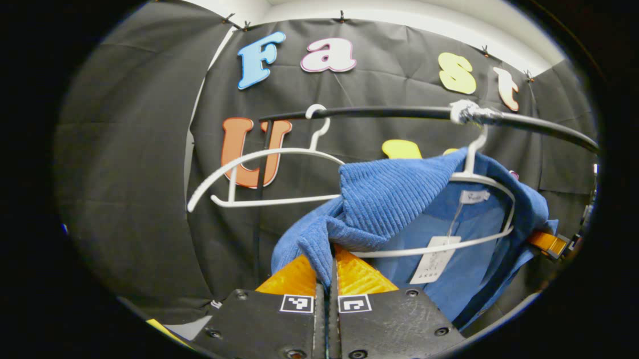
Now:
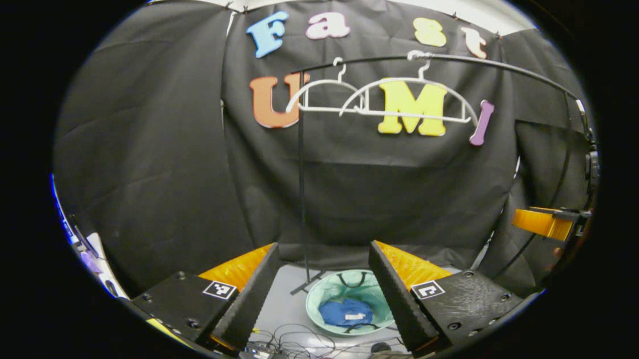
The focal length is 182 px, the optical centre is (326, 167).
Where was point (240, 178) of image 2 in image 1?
[201, 228]
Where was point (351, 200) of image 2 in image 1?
hidden
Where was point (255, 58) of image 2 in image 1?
[237, 89]
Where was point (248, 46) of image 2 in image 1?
[234, 72]
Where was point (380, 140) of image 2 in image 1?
hidden
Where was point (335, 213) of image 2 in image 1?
hidden
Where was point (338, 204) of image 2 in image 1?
hidden
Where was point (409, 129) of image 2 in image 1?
hidden
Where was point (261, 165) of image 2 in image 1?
[223, 221]
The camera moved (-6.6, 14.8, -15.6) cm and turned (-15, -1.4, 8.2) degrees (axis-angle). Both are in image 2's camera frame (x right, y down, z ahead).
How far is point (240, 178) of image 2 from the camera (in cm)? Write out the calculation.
In image 1: (201, 228)
Lens distortion: too large to triangulate
Estimated depth: about 88.8 cm
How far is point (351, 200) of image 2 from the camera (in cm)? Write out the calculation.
In image 1: hidden, so can't triangulate
Estimated depth: about 85.4 cm
